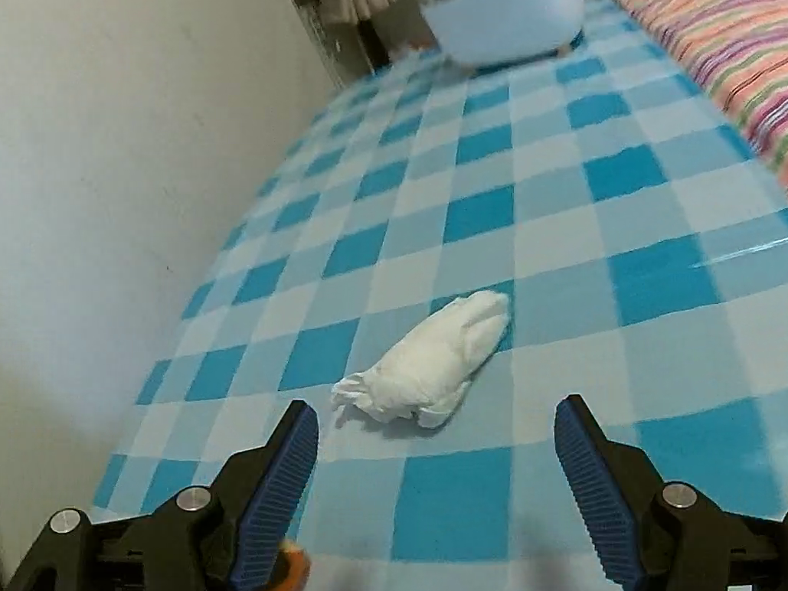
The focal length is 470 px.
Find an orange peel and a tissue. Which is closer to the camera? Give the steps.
Orange peel: at (284, 588), depth ≈ 17.4 cm
Tissue: at (429, 366), depth ≈ 21.7 cm
Compare the depths: 17.4 < 21.7
Closer: orange peel
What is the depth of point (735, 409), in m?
0.164
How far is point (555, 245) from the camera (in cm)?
28.7
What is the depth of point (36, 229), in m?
0.462
